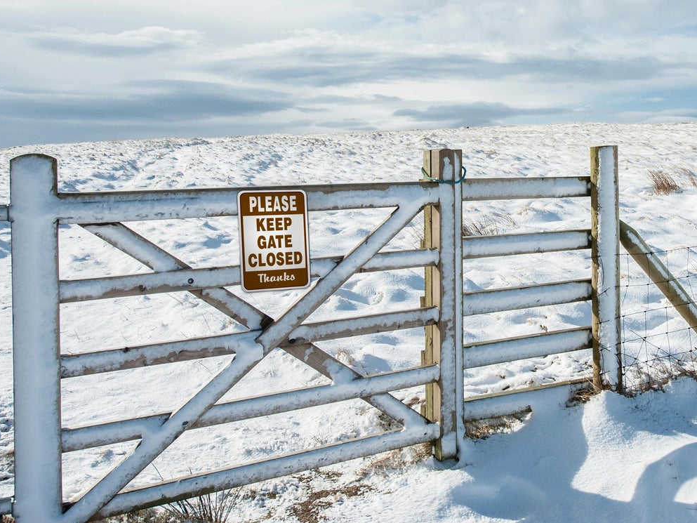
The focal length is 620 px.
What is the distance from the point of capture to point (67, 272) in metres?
7.73

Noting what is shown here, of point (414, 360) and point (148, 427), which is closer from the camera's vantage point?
point (148, 427)

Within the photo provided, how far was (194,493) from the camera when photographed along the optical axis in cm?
302

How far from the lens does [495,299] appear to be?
147 inches

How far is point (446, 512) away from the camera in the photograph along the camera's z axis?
3.03 m

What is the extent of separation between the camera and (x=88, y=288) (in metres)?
2.79

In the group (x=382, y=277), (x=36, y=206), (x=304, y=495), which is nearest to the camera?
(x=36, y=206)

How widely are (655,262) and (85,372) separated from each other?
11.8 feet

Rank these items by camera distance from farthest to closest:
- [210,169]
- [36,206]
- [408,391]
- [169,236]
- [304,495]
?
[210,169], [169,236], [408,391], [304,495], [36,206]

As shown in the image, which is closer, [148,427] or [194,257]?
[148,427]

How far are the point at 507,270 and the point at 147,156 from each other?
1289 centimetres

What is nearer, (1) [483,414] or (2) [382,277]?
(1) [483,414]

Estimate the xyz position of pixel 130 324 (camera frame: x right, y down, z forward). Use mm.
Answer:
(-2131, 620, 6172)

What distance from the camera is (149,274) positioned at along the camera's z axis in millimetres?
2830

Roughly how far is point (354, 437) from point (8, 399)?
267cm

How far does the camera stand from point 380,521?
9.84 ft

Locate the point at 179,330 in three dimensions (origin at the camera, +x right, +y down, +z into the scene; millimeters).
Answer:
(-1572, 641, 5837)

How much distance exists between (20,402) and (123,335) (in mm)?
3290

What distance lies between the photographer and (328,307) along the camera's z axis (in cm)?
604

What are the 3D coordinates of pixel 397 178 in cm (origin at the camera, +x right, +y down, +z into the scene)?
(98, -165, 1230)

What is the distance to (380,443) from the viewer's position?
3394 millimetres

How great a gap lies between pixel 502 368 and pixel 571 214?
5.29 m

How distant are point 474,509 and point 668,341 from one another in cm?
276
